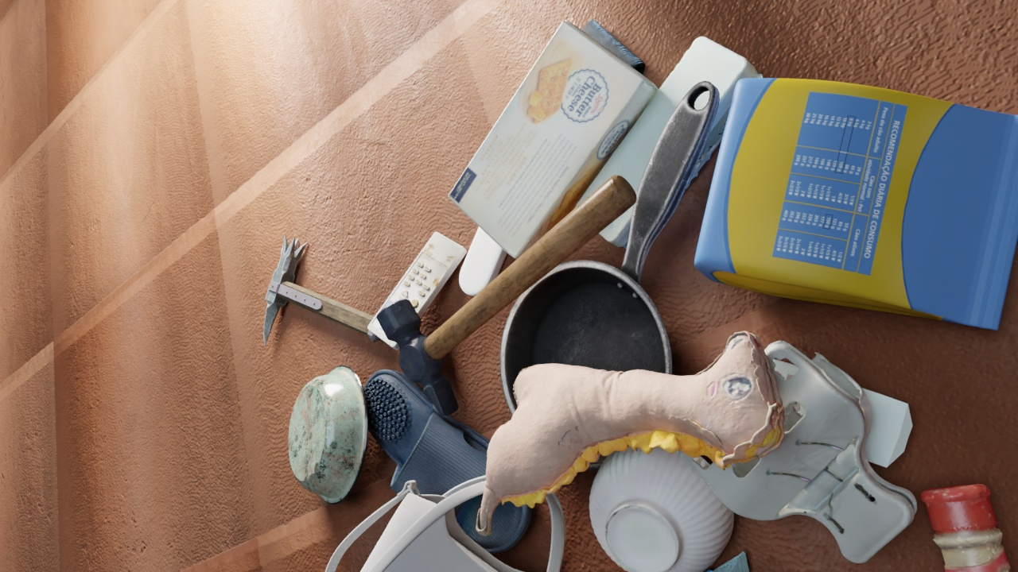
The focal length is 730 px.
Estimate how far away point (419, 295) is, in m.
0.812
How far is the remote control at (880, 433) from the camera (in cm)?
56.9
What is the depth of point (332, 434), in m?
0.816
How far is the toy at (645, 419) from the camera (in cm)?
56.2
